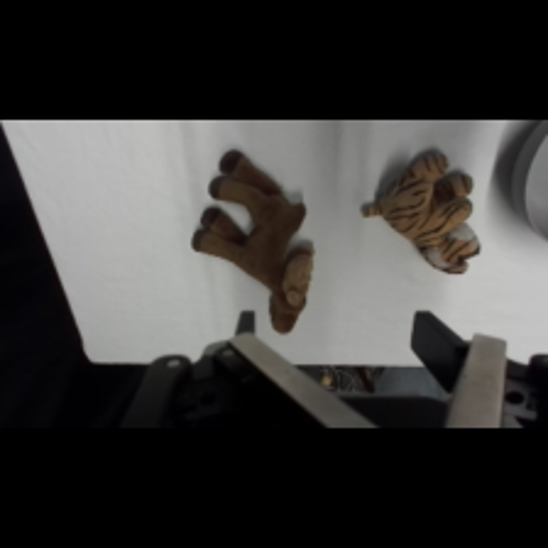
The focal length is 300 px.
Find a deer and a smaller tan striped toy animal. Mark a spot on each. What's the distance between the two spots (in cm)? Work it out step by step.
Deer: at (258, 233), depth ≈ 35.4 cm
Smaller tan striped toy animal: at (429, 211), depth ≈ 32.1 cm
Difference across the image ≈ 18.8 cm
Depth difference = 35.4 − 32.1 = 3.3 cm
Total distance = √(difference across the image² + depth difference²) = √(18.8² + 3.3²) = 19.1 cm
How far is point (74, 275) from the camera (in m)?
0.457
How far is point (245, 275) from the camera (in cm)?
43.4
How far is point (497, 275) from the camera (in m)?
0.402
